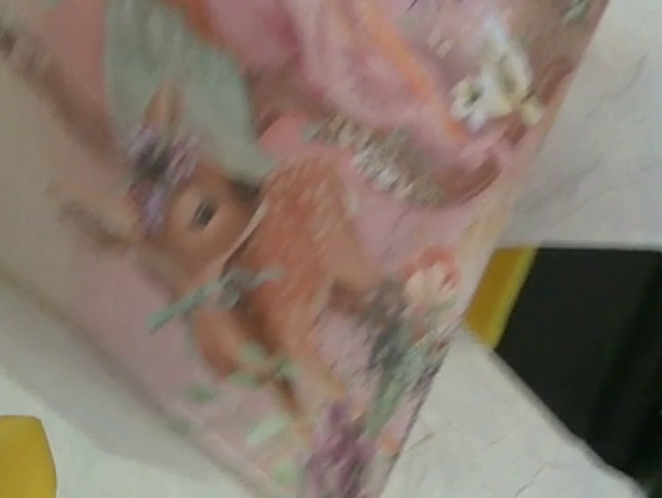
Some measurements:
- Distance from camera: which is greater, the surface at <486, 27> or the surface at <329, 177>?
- the surface at <486, 27>
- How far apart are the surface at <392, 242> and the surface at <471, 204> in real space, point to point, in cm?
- ~3.0 centimeters
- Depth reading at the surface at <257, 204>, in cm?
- ~14.3 centimeters
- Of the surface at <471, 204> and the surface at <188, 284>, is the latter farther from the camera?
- no
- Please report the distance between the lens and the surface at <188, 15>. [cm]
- ~13.8 centimeters
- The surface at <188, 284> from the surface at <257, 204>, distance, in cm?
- ~2.0 centimeters
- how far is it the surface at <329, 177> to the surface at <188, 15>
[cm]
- ~4.3 centimeters
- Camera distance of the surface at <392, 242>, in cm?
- ~15.6 centimeters
